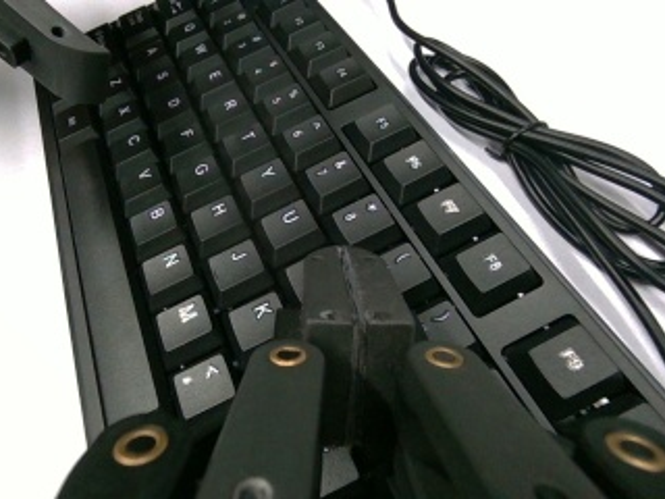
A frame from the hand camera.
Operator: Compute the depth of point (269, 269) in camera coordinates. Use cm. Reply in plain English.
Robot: That's 13.0 cm.
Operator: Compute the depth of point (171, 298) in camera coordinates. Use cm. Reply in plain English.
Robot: That's 12.6 cm.
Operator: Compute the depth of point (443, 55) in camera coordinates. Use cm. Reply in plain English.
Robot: That's 17.3 cm.
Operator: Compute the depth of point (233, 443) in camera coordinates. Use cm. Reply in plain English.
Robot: That's 5.0 cm.
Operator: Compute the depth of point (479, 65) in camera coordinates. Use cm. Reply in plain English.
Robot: That's 18.0 cm.
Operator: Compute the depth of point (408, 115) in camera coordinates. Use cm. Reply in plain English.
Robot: That's 15.2 cm.
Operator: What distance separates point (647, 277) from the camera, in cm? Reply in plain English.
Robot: Depth: 12.7 cm.
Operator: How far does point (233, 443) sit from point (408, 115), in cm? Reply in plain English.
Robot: Roughly 12.6 cm.
